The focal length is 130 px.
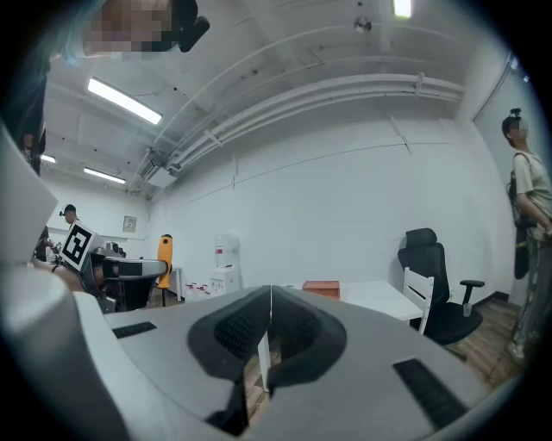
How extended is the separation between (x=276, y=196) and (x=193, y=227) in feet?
5.92

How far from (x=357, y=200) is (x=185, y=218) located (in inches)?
122.55

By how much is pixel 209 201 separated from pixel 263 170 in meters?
1.18

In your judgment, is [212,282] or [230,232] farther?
[230,232]

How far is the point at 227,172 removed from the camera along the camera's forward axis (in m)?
2.14

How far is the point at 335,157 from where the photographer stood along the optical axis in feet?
4.58

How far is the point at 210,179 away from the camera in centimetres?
233.7

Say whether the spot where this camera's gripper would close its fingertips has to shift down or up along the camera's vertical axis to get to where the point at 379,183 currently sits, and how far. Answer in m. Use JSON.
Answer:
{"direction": "up", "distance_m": 0.447}

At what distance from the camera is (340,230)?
1.26 m

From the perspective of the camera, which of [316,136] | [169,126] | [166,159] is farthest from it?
[166,159]

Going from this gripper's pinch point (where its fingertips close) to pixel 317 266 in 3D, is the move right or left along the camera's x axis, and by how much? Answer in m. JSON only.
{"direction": "right", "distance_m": 0.465}

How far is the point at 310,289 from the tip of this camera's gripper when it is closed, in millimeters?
834

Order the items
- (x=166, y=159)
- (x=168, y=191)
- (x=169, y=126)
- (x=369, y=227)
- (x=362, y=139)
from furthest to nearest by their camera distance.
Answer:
(x=168, y=191), (x=166, y=159), (x=169, y=126), (x=362, y=139), (x=369, y=227)

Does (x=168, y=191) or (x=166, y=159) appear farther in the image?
(x=168, y=191)

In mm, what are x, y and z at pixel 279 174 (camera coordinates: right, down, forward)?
(71, -617, 1679)

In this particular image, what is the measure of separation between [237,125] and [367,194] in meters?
1.95

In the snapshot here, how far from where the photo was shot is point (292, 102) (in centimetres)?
124.4

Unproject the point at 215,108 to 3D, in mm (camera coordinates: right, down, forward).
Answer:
(-1100, -2090, 1840)

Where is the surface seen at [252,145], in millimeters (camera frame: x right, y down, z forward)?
(-380, -1276, 2029)

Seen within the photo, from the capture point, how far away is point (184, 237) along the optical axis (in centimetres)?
243.0

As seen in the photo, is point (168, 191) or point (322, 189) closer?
point (322, 189)

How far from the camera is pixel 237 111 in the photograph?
200.0 centimetres

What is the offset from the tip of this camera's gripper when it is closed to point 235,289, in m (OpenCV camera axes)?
(-0.503, 0.865, 1.458)

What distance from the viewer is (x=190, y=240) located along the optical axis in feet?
7.58

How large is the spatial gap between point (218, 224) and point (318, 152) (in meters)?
1.81

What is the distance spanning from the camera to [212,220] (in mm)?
2092

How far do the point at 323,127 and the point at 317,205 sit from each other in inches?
46.31
